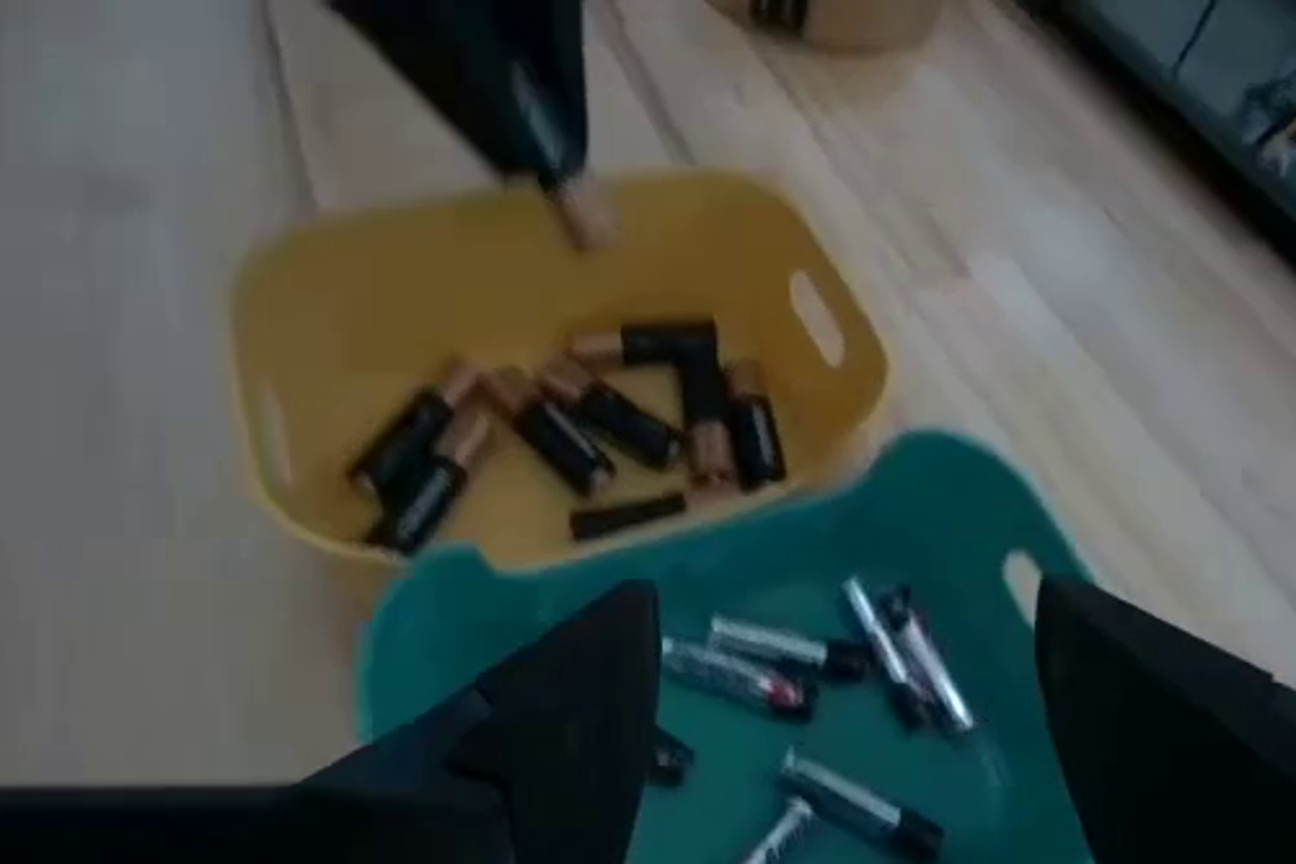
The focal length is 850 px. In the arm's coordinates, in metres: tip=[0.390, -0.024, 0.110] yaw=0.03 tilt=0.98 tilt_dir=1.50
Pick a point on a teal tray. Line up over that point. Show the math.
Teal tray: at (438, 658)
Going straight down, the gripper lands at: (728, 823)
Gap right in the picture ≈ -0.065 m
Gap up in the picture ≈ 0.021 m
Picture right, in the arm's axes = (cos(yaw), sin(yaw)) = (cos(0.03), sin(0.03)) = (1.000, 0.030)
Picture up, in the arm's axes = (-sin(yaw), cos(yaw)) = (-0.030, 1.000)
Move = gap right × picture right + gap up × picture up = -0.065 × (1.000, 0.030) + 0.021 × (-0.030, 1.000) = (-0.066, 0.019) m
Target = tip + move = (0.390, -0.024) + (-0.066, 0.019) = (0.324, -0.005) m
Distance to move = √((-0.066)² + 0.019²) = 0.069 m
Lined up before the move (within 0.02 m)? 0.069 ≥ 0.02, so no
